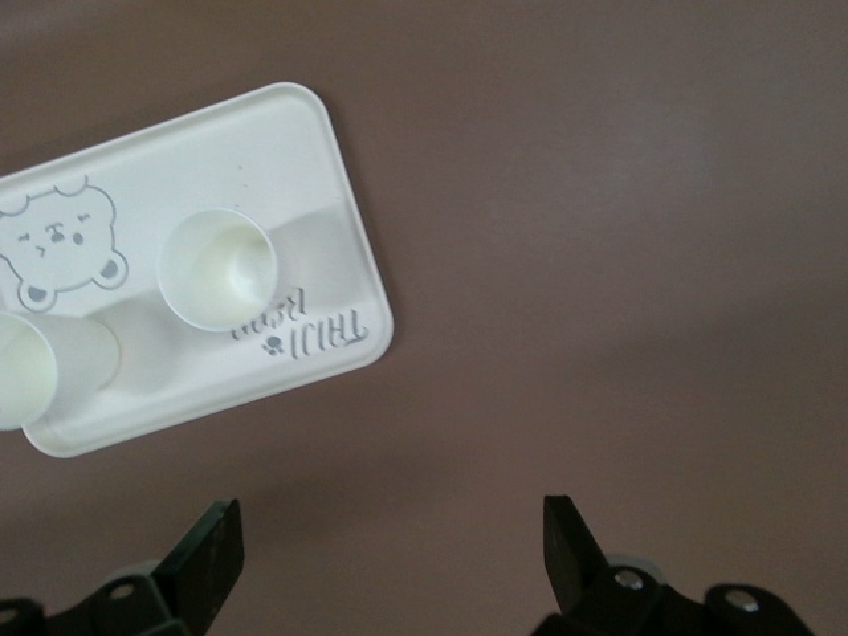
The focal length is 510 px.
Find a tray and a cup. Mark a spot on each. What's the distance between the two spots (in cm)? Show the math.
Tray: pixel (257, 155), depth ≈ 39.2 cm
Cup: pixel (219, 277), depth ≈ 39.8 cm
Difference across the image ≈ 9.8 cm
Depth difference = 39.8 − 39.2 = 0.6 cm
Straight-line distance = √(difference across the image² + depth difference²) = √(9.8² + 0.6²) = 9.8 cm
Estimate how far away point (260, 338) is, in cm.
40.1
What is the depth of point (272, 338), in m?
0.40
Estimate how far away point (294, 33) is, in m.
0.39
